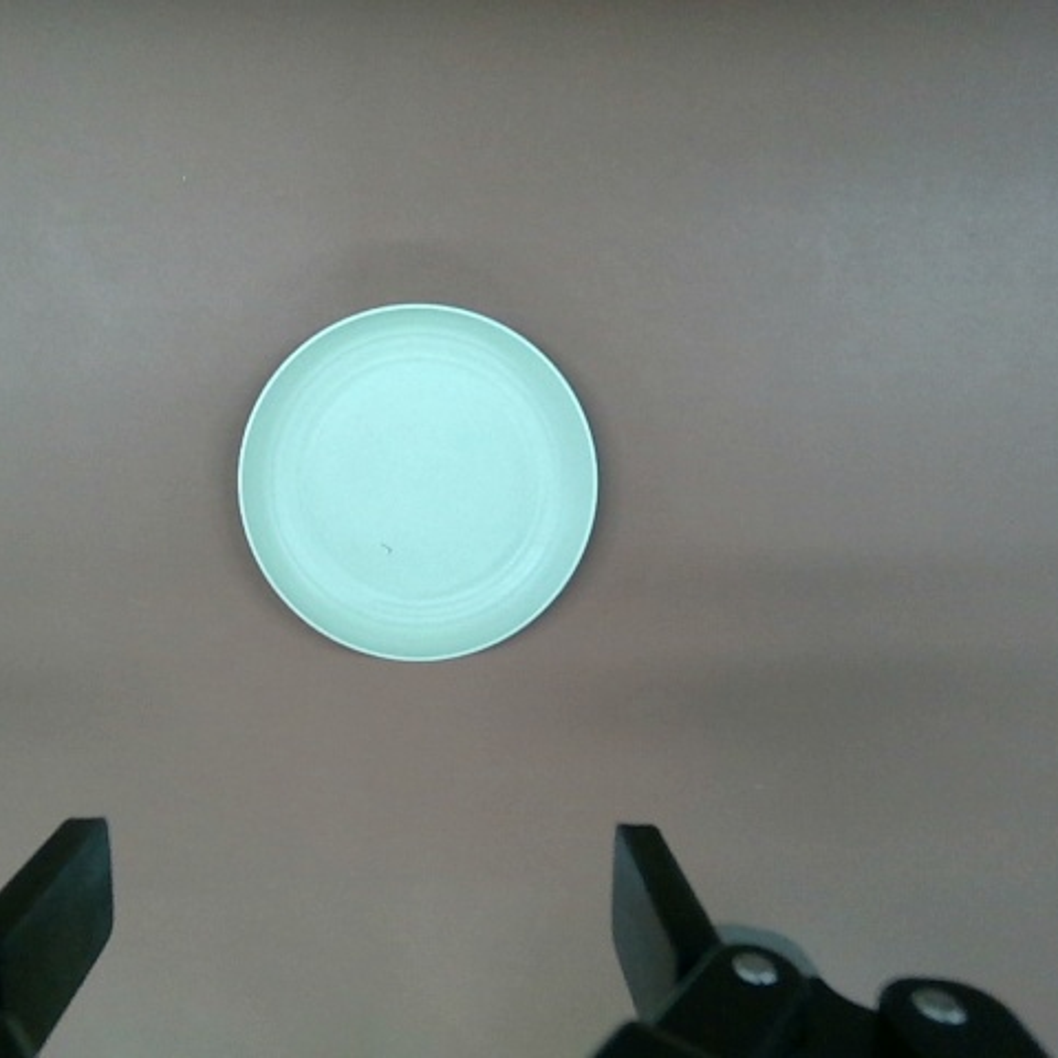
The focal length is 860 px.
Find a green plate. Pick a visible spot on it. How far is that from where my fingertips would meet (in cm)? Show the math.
Where the fingertips would meet: at (370, 843), depth: about 16.4 cm
Green plate: at (422, 483), depth: about 55.5 cm
Ahead = object depth - fingertip depth = 55.5 - 16.4 = 39.1 cm
Right of the fingertips: about 0.8 cm
Down from the fingertips: about -9.1 cm
Straight-line distance = sqrt(ahead^2 + right^2 + down^2) = sqrt(39.1^2 + 0.8^2 + (-9.1)^2) = 40.2 cm
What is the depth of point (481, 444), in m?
0.550
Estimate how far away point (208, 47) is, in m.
0.519
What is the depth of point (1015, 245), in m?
0.527
